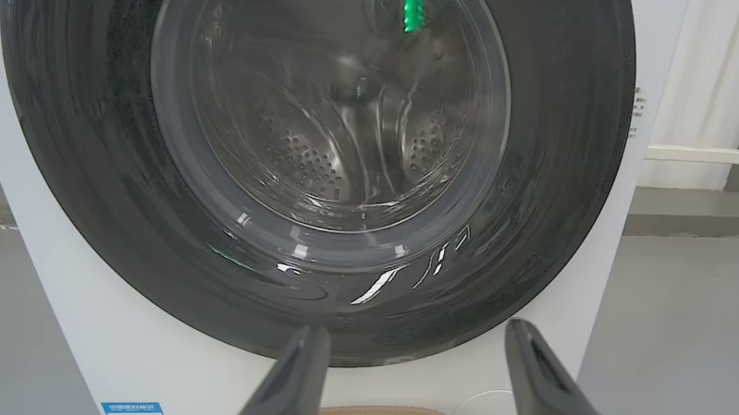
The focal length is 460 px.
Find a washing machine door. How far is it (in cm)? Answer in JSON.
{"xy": [80, 164], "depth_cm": 35.0}
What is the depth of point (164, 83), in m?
0.356
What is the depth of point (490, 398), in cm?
56.1
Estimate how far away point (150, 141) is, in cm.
36.8
